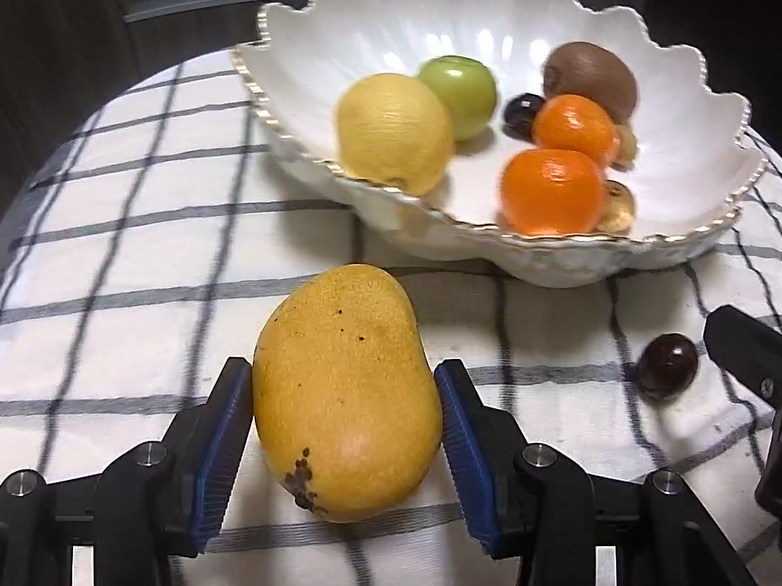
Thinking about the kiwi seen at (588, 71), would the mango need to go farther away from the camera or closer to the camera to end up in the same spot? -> farther
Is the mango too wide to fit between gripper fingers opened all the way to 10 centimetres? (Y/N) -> N
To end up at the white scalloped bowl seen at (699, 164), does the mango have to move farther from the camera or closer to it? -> farther
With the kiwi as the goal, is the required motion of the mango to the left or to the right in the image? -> right
